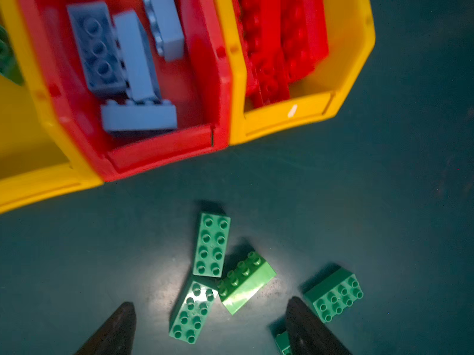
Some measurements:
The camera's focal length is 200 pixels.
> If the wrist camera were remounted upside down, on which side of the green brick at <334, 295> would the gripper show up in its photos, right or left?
right
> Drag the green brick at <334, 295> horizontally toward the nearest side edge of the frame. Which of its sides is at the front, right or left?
right
